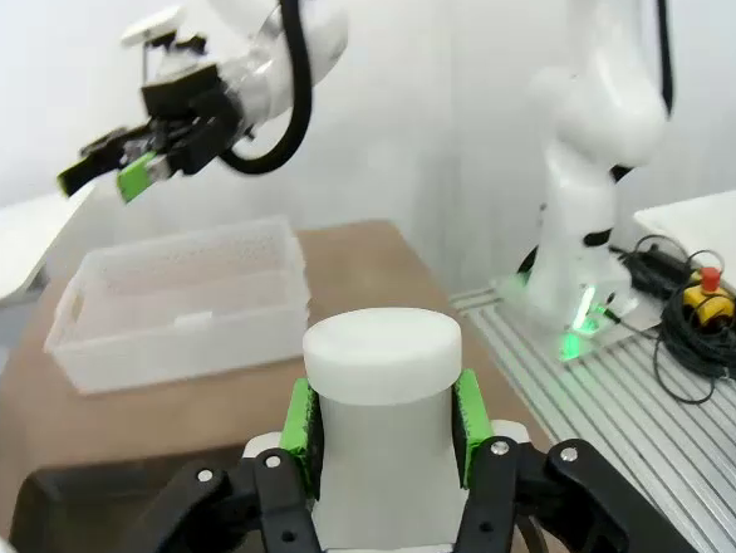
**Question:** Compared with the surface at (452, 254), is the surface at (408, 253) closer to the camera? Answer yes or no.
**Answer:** Yes.

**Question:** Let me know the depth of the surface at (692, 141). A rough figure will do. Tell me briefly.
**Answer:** It's 161 centimeters away.

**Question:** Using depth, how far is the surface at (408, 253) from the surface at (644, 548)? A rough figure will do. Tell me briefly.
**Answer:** About 60 centimeters, straight-line.

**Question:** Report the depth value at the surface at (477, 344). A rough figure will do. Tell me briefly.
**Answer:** The depth is 48 centimeters.

